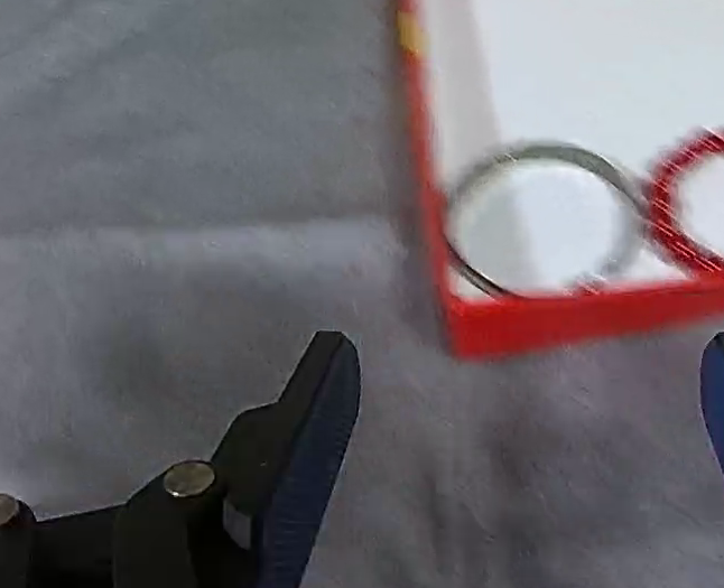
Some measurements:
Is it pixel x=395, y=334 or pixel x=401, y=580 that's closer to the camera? pixel x=401, y=580
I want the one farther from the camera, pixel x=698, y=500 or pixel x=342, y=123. pixel x=342, y=123
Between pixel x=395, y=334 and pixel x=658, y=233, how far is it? 90 mm
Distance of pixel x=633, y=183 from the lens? 221 mm
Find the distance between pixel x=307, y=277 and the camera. 235 mm
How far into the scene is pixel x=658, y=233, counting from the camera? 204 mm
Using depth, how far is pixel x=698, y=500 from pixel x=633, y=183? 112 mm
